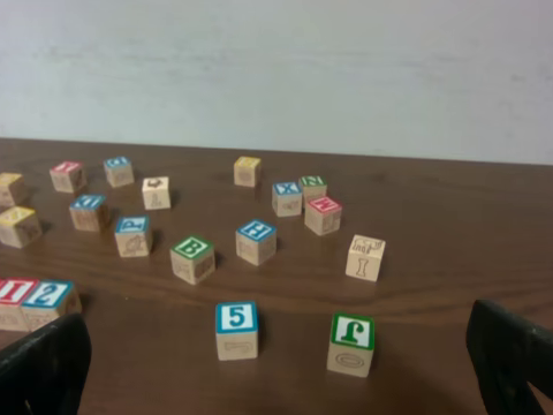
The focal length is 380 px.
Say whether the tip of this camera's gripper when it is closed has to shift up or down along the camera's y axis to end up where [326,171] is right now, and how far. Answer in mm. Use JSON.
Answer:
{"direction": "up", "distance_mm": 88}

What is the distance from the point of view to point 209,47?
549mm

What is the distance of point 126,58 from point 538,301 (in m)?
0.61

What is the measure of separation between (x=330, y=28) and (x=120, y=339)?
18.43 inches

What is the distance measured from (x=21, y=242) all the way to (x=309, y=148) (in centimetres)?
41.9

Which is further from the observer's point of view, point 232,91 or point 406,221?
point 232,91

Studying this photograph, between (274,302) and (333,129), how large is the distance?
13.82 inches

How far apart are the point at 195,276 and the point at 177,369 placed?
3.52 inches

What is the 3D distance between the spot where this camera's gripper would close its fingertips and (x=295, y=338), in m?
0.21

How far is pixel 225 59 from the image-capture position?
555 mm

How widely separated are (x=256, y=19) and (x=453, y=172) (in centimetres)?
36.4

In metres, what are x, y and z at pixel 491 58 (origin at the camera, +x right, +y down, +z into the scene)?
(0.302, -0.210, 0.527)

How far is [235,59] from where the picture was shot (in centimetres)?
55.4

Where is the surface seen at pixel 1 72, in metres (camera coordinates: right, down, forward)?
(-0.449, -0.221, 0.595)

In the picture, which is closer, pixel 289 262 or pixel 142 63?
pixel 289 262

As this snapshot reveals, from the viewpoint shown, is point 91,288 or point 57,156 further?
point 57,156

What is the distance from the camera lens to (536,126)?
22.44 inches

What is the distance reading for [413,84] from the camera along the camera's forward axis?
0.55m

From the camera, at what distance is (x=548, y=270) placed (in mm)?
376

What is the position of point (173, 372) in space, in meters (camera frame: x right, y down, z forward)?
(-0.075, 0.120, 0.269)

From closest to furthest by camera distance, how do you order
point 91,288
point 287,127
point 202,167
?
point 91,288, point 202,167, point 287,127

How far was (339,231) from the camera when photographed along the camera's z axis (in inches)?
16.73

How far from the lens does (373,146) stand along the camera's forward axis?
607 millimetres

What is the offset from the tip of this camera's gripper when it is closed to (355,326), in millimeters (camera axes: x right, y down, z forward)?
(59, 52, 177)

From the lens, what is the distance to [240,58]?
0.55m

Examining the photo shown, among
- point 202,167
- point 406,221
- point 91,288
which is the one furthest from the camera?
point 202,167

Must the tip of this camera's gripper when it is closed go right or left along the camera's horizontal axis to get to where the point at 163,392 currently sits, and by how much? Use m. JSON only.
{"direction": "left", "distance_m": 0.076}
